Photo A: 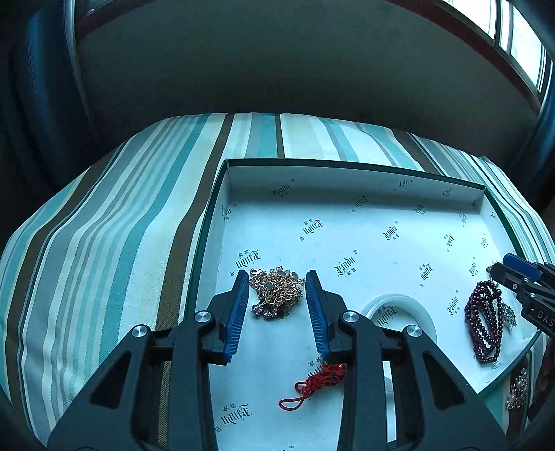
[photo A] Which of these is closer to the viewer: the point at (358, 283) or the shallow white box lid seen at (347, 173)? The point at (358, 283).
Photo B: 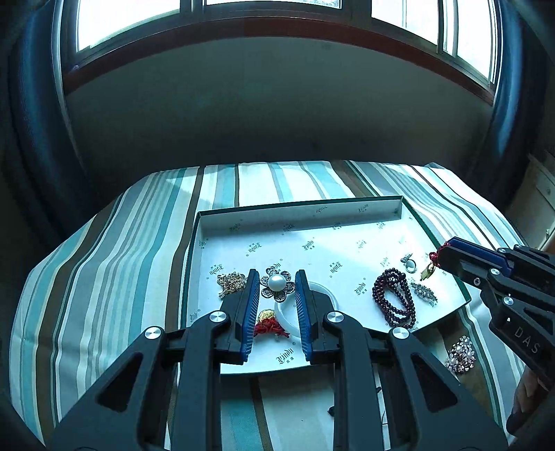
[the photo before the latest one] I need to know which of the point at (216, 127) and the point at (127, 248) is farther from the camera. The point at (216, 127).
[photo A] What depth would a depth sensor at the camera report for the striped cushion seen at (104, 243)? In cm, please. 15.3 cm.
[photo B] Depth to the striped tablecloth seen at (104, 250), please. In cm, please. 28.7 cm.
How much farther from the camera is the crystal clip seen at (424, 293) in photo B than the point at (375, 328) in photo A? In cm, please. 14.8 cm.
